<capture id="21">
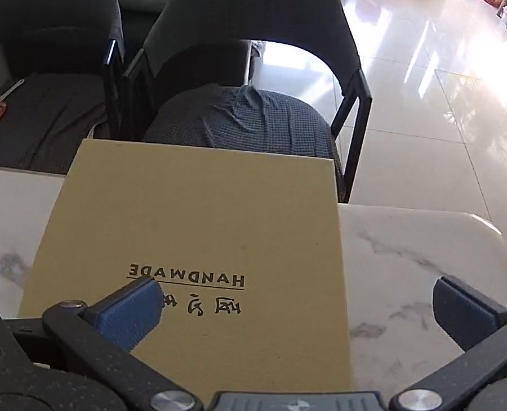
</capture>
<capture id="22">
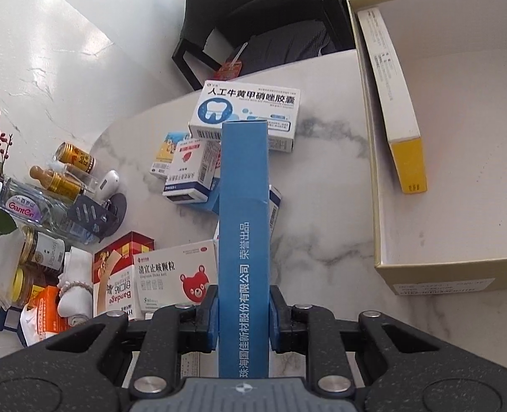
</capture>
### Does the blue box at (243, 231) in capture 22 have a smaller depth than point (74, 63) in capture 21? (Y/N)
Y

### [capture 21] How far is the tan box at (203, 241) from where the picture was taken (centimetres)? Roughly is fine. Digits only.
32

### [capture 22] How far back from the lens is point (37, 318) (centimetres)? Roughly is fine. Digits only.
43

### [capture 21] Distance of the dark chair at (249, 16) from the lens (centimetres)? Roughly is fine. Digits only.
93

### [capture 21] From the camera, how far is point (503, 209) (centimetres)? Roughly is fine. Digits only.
149

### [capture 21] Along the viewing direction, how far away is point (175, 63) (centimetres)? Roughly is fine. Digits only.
104

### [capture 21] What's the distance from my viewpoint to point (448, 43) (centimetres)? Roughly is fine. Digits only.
231

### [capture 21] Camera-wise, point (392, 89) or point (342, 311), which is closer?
point (342, 311)

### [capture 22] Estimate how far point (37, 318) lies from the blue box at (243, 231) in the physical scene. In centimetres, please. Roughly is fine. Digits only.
52

